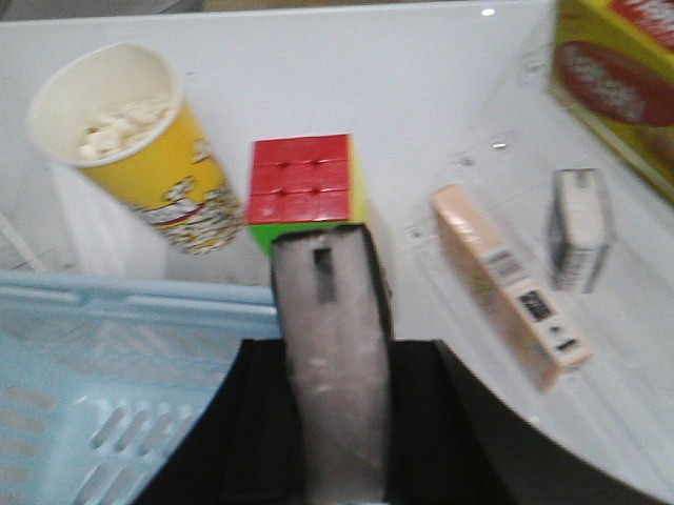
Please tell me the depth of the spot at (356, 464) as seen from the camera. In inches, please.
3.7 in
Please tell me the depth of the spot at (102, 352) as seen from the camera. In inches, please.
14.8 in
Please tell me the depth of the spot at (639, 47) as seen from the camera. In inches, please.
10.3 in
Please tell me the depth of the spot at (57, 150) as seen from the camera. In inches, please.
15.1 in
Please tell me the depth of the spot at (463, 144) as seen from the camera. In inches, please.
20.6 in
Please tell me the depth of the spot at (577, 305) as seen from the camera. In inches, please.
17.0 in
